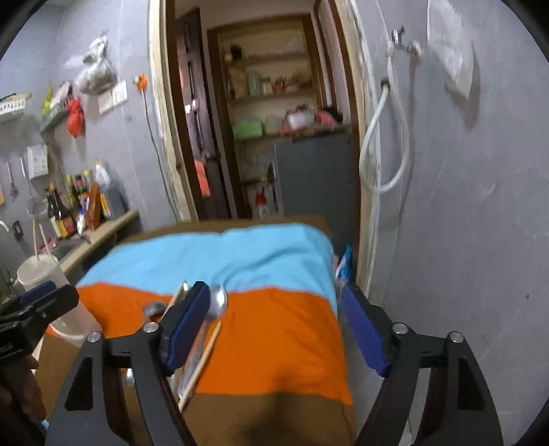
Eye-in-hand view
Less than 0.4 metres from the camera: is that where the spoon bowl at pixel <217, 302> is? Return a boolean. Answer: true
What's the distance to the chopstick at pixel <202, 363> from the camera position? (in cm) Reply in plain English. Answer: Measured from the camera, the chopstick at pixel <202, 363> is 18 centimetres away.
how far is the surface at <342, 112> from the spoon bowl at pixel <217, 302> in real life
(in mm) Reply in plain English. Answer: The direct distance between the spoon bowl at pixel <217, 302> and the surface at <342, 112> works out to 1603 millimetres.
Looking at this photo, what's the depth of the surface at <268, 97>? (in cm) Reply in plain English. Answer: The surface at <268, 97> sits 175 centimetres from the camera.
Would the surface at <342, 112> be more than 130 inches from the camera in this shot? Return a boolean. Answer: false
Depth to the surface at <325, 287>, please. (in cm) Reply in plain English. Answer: In camera coordinates, the surface at <325, 287> has a depth of 30 centimetres.
